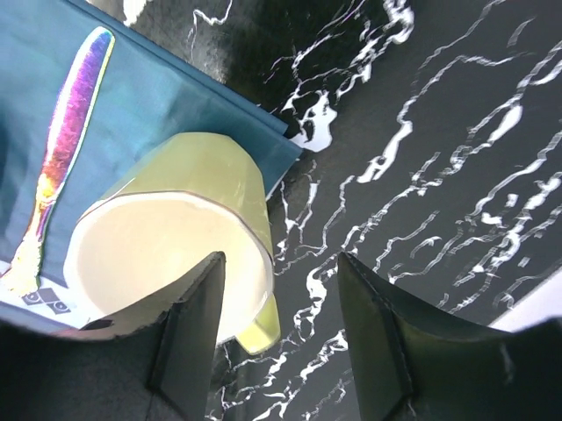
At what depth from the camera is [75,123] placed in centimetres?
21.7

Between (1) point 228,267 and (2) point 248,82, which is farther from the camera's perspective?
(2) point 248,82

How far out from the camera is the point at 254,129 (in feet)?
0.72

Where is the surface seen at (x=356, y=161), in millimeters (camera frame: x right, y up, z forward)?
(51, 37, 242)

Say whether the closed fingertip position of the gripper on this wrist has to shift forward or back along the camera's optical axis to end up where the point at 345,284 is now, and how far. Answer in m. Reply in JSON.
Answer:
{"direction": "back", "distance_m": 0.019}

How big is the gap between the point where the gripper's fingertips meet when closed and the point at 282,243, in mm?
126

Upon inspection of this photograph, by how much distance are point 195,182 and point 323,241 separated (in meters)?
0.16

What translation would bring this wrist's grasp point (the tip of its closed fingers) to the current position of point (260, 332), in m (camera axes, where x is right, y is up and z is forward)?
(-0.011, -0.042, 0.030)

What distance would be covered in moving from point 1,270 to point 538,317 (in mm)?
484

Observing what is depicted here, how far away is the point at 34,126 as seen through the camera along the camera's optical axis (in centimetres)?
21.7

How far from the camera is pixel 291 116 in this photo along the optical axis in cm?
22.4

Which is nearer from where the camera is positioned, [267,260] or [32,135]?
[267,260]

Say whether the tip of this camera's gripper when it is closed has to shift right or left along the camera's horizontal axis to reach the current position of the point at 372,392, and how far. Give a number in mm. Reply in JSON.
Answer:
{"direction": "right", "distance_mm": 26}

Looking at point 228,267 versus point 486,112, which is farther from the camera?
point 486,112

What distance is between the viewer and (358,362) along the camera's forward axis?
0.11 m

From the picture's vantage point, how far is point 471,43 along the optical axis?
207 millimetres

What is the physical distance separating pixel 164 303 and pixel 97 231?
0.07 meters

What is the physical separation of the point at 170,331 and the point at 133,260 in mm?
91

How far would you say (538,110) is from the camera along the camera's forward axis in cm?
23.0

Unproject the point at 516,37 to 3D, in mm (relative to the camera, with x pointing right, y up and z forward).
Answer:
(141, 107, 206)

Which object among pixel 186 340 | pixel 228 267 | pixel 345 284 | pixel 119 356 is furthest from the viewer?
pixel 228 267

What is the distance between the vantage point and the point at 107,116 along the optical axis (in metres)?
0.22

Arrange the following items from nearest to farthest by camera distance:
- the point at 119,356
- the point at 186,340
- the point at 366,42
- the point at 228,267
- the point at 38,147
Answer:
the point at 119,356 < the point at 186,340 < the point at 228,267 < the point at 366,42 < the point at 38,147

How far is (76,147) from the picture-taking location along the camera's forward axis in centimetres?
22.5

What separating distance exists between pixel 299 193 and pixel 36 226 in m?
0.20

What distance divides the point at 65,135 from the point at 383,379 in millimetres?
234

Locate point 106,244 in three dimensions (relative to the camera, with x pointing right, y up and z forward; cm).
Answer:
(-7.5, -1.3, 14.3)
